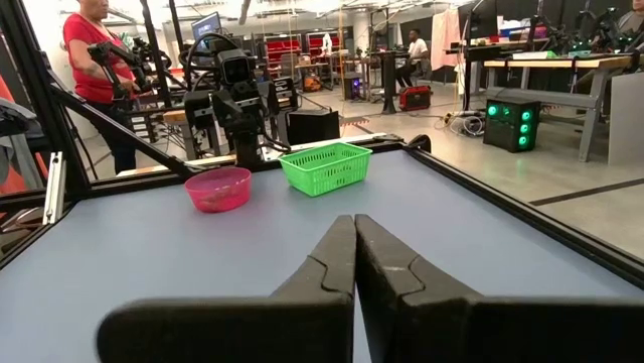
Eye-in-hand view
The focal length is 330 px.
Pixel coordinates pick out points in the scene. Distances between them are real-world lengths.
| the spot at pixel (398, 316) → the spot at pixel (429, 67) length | 5.246 m |
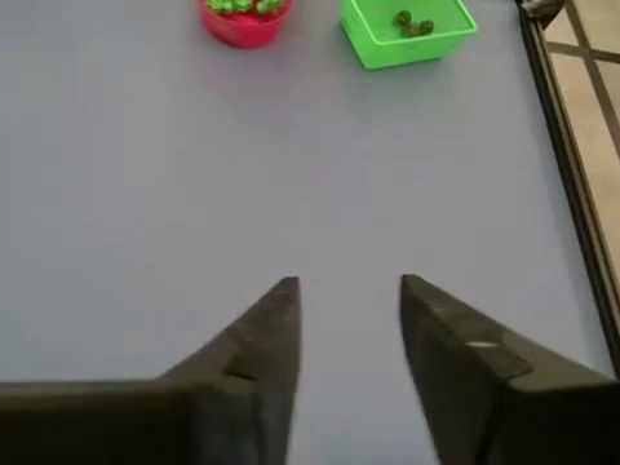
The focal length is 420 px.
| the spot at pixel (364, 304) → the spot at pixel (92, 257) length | 0.259 m |
